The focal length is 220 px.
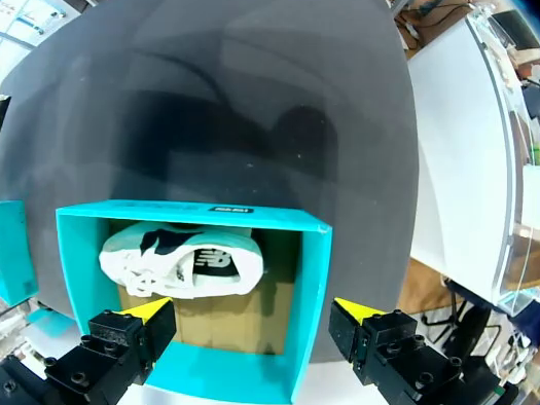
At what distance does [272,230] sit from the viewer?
34.9 cm

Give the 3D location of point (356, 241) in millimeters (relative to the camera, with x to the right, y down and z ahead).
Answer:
(155, 66, 363)

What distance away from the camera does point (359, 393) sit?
536 mm

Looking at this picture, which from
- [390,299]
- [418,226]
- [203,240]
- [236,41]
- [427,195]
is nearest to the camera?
[203,240]

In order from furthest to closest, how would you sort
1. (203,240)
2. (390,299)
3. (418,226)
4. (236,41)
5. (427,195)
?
1. (418,226)
2. (427,195)
3. (390,299)
4. (236,41)
5. (203,240)

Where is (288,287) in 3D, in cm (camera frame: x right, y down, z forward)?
(3.4, 14.7, 35.8)

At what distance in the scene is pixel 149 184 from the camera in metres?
0.341

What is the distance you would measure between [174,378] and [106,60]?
2.246ft

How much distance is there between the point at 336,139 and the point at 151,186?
330mm

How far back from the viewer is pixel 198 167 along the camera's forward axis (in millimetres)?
343

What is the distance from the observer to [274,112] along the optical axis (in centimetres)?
34.2

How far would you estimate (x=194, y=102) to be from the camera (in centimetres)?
33.5

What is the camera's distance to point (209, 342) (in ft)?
1.172

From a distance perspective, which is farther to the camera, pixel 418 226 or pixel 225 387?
pixel 418 226

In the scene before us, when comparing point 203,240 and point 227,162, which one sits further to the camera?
point 227,162

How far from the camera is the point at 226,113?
13.34 inches

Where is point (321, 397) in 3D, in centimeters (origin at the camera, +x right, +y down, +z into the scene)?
(20.1, 67.6, 52.0)

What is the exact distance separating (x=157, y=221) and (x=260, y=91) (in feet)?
0.895

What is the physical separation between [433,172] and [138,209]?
1.070 metres

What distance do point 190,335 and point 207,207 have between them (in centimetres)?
27.4

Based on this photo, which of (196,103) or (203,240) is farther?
(196,103)

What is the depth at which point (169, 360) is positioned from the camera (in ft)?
0.979

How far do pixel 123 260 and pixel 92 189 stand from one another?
0.201 metres
